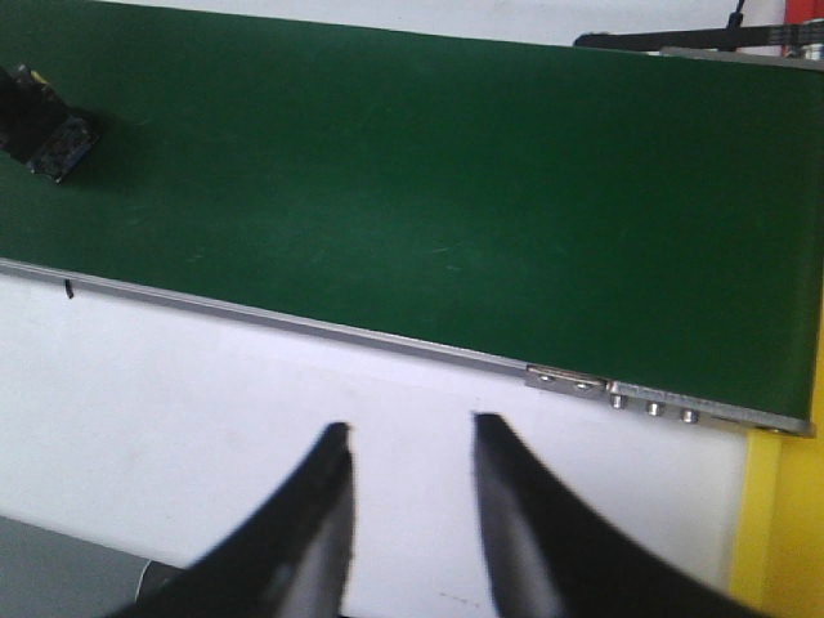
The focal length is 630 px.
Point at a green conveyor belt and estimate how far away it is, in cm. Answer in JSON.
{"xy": [601, 213], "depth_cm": 27.9}
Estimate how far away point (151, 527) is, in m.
0.35
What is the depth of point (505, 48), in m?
0.30
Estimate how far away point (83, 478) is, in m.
0.36
